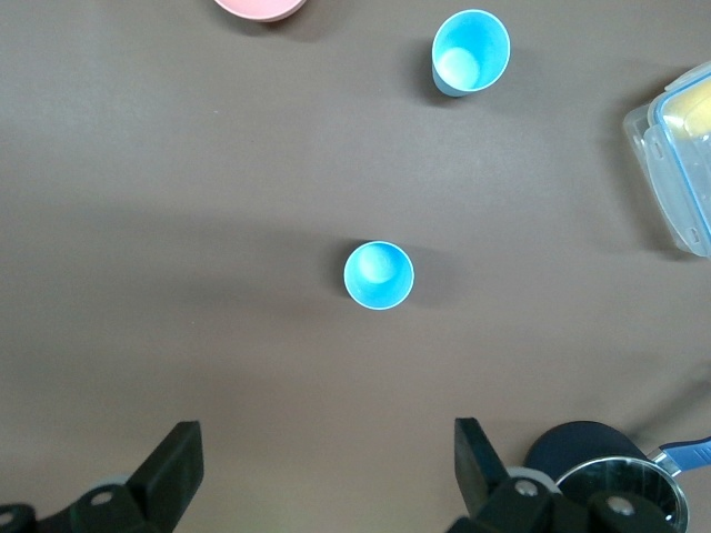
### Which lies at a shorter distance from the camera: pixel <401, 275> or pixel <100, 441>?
pixel <401, 275>

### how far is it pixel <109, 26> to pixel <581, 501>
82.1 centimetres

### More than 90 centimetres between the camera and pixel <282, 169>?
no

